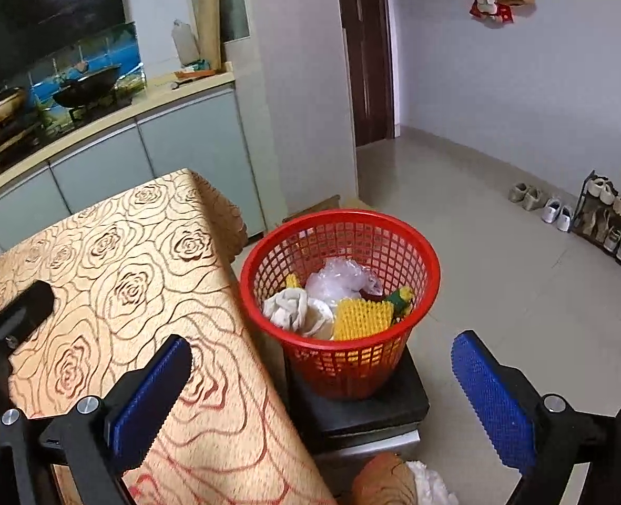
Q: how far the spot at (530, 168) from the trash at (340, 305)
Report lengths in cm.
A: 178.2
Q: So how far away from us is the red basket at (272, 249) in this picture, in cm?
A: 38.0
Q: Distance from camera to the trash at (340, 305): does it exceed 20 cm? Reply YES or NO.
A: YES
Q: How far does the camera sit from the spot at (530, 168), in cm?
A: 152.3
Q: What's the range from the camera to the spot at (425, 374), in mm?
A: 893
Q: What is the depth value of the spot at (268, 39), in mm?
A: 784
